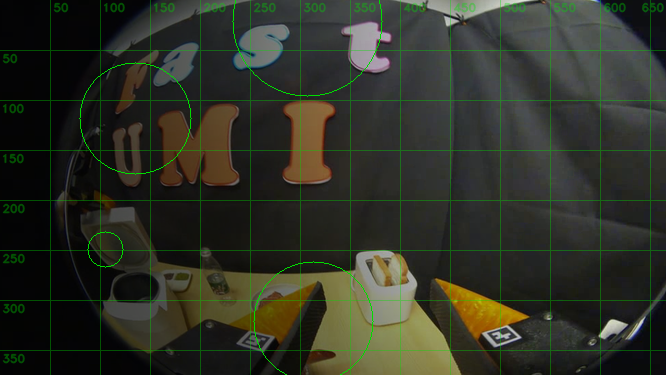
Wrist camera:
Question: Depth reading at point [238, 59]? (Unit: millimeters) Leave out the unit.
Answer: 599

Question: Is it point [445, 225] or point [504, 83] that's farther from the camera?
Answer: point [445, 225]

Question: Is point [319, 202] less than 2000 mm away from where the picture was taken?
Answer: yes

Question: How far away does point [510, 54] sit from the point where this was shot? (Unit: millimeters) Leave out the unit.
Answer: 448

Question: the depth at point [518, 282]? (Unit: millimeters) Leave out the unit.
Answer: 451

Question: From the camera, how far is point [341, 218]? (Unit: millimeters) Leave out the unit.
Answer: 781

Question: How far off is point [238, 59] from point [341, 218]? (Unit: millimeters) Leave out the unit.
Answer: 766

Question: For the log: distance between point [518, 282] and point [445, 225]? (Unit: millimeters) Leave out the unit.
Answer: 403

